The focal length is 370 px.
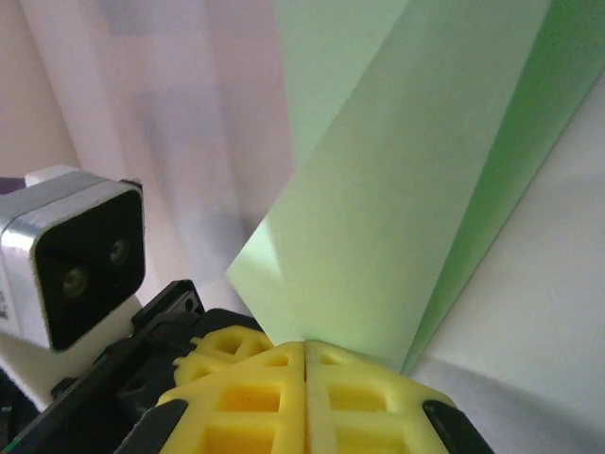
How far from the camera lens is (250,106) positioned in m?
0.128

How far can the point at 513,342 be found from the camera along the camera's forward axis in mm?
75

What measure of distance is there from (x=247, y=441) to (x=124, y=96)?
0.866 ft

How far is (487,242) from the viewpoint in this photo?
0.073 meters

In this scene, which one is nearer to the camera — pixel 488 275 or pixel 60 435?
pixel 488 275

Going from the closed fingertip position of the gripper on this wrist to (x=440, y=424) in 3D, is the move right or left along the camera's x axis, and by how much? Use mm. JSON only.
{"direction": "right", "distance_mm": 20}

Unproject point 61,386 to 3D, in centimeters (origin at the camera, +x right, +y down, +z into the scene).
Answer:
(-7.9, 5.3, 12.1)

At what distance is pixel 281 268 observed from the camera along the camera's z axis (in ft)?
0.337

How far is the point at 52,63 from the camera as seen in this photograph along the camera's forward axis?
1.710 ft

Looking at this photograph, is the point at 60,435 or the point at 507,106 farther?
the point at 60,435

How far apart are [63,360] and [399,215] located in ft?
0.390

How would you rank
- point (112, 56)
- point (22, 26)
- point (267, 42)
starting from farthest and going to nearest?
1. point (22, 26)
2. point (112, 56)
3. point (267, 42)

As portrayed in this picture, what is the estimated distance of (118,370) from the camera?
0.405 feet

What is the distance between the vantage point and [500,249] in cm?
7.1

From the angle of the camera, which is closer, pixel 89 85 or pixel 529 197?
pixel 529 197

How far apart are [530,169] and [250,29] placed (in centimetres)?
9.1

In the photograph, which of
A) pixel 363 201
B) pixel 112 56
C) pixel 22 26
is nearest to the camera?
pixel 363 201

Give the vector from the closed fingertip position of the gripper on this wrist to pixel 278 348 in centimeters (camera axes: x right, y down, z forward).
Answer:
(-0.6, -0.6, -0.9)

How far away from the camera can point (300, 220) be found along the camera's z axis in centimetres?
9.4

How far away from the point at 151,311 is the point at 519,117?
0.495ft

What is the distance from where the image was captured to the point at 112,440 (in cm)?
11.8

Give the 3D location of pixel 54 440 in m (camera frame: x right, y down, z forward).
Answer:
(-0.069, 0.060, 0.103)

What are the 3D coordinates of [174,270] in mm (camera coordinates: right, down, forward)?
(-104, 35, 306)

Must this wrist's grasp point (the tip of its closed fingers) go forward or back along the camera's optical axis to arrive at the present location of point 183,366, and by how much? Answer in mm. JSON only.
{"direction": "forward", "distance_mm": 28}

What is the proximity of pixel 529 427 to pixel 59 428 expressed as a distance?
0.396ft

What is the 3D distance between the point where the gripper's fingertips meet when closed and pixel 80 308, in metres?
0.068

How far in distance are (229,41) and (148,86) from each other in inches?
4.14
